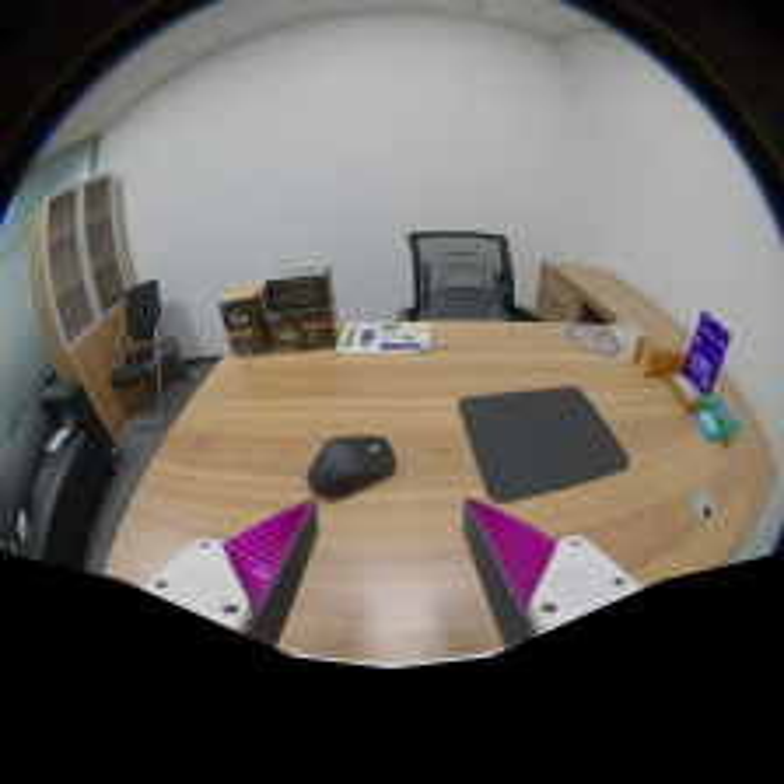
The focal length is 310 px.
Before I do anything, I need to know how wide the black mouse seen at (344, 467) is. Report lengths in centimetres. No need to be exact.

I'd put it at 7 centimetres.

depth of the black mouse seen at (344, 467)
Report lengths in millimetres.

I'd estimate 357 millimetres.

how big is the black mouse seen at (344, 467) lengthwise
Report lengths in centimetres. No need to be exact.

That's around 11 centimetres.

